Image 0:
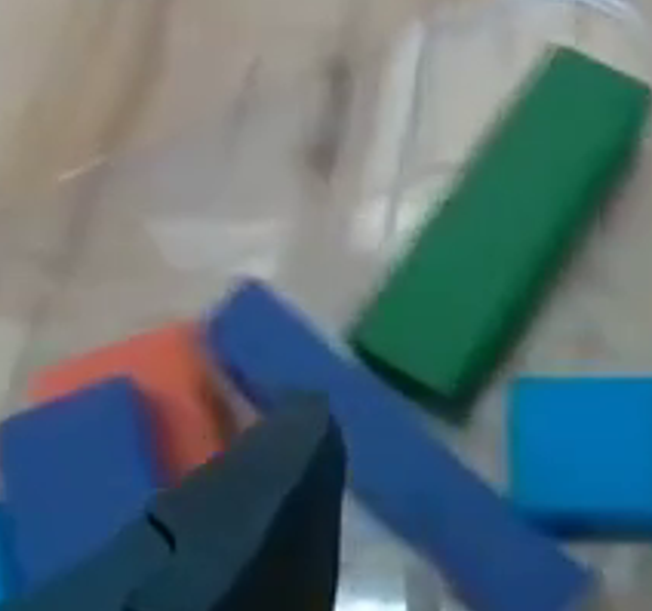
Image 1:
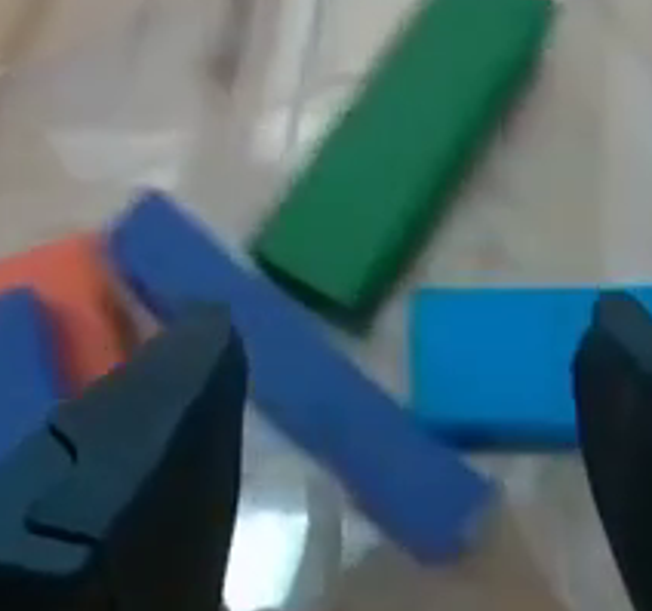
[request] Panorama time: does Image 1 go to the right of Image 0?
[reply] yes
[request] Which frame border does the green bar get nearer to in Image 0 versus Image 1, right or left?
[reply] right
